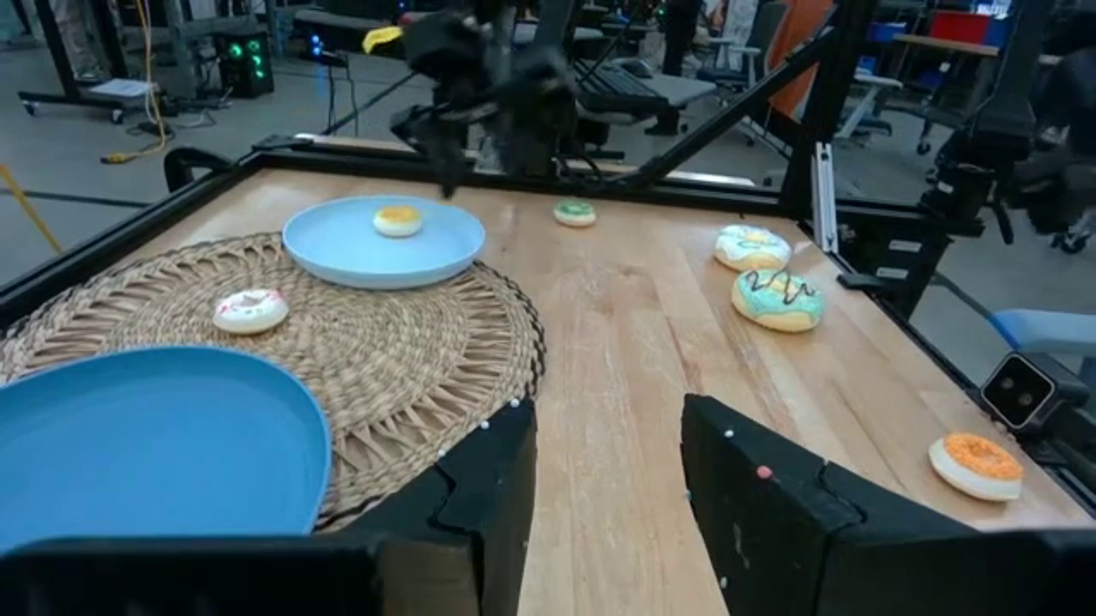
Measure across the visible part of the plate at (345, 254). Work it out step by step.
Real size ≈ 17.8 cm
Opposite edges: (285, 242), (483, 242)
Size in the image = 483 - 285 = 198 px
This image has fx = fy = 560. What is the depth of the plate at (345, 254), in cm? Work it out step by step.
Distance from the camera = focal length × real size / size in the image = 560 × 17.8 / 198 = 50.3 cm
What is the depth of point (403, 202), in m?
0.602
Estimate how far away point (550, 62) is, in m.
0.459
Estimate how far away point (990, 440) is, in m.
0.390
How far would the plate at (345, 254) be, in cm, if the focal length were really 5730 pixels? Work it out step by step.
Distance from the camera = focal length × real size / size in the image = 5730 × 17.8 / 198 = 515.1 cm
